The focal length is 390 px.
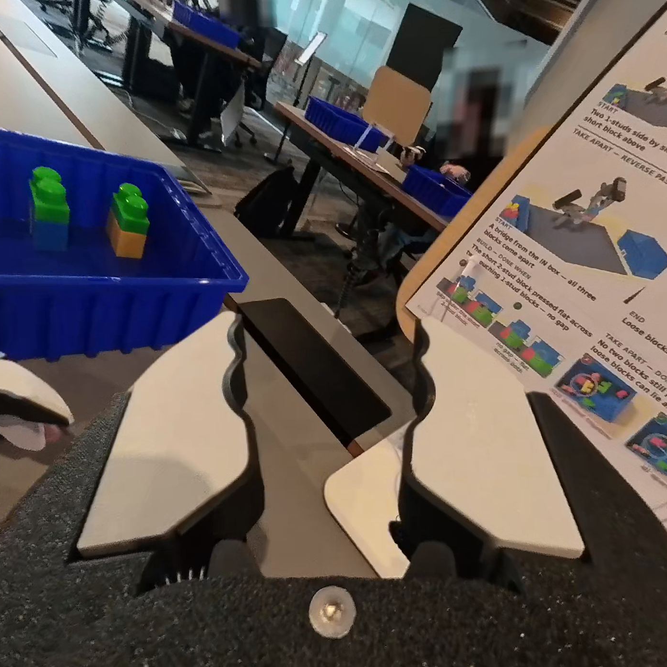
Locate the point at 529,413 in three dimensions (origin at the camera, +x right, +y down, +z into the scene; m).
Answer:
(0.042, 0.017, 0.083)

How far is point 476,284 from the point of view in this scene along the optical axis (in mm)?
359

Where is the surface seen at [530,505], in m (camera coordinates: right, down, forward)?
(0.033, 0.029, 0.064)

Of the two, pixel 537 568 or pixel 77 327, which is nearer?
pixel 537 568

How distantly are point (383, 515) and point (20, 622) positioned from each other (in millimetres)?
384

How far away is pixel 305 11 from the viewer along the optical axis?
4.528m

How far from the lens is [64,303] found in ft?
1.074

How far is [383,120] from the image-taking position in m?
1.843

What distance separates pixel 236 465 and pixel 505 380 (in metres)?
0.065

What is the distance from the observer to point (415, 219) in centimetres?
171.2

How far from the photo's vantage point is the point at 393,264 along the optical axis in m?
2.719

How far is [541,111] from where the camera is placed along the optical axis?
3263 mm

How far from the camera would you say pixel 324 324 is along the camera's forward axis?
0.623 m

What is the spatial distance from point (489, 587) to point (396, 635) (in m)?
0.014

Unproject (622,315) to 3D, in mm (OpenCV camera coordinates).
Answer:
(226, -13, 303)

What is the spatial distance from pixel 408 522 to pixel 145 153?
3.007ft

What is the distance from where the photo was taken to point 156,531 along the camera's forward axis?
0.198 feet

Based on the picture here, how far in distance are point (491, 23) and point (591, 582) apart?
454.0 centimetres

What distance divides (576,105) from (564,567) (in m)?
0.394

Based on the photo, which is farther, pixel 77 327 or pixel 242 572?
pixel 77 327
